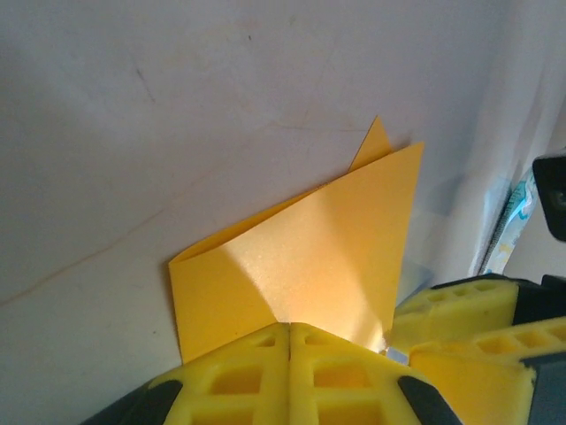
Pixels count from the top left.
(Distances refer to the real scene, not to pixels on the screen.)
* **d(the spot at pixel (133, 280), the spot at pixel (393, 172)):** 3 in
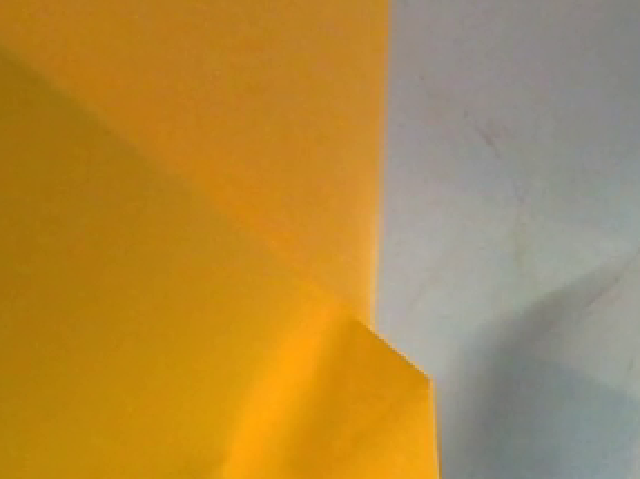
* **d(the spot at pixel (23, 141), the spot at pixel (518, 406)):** 5 in
